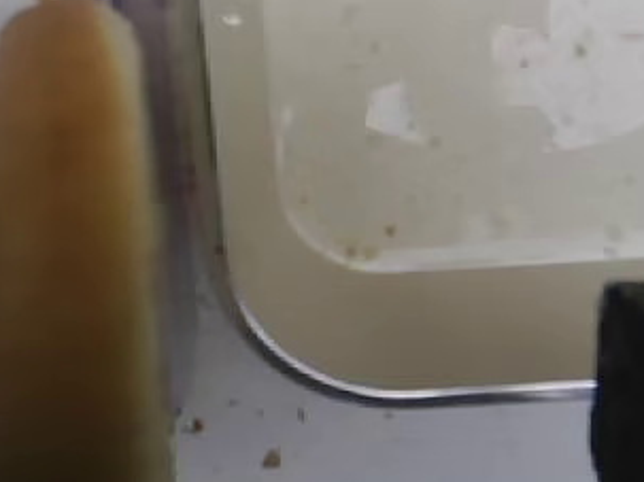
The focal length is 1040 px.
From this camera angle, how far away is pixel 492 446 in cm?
20.5

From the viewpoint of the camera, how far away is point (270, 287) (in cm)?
17.2

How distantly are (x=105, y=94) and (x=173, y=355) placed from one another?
0.328 ft

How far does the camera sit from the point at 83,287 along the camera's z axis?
93mm

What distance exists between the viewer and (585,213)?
0.182 metres

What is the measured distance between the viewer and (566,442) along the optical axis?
0.676ft

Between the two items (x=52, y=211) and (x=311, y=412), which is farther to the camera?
(x=311, y=412)

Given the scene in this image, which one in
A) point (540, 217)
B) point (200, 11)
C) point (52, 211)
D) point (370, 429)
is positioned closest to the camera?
point (52, 211)

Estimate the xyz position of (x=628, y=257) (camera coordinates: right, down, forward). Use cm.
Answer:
(5.3, 0.3, 18.6)

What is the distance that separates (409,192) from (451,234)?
11 millimetres

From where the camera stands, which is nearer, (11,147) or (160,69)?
(11,147)

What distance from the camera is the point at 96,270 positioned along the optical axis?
0.094m

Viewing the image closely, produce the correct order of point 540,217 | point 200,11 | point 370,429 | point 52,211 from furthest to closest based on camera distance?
point 370,429, point 540,217, point 200,11, point 52,211

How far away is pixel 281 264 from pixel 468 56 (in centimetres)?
4.6

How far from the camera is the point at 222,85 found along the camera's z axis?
0.166m

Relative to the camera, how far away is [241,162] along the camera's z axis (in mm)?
172

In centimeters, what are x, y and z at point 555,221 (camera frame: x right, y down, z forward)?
(4.0, -0.3, 18.2)

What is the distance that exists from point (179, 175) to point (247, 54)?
2.4cm

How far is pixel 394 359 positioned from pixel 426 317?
0.036 ft

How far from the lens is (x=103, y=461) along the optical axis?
3.55 inches

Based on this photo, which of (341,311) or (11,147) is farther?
(341,311)

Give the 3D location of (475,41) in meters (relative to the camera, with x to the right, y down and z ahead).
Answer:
(0.025, -0.032, 0.167)
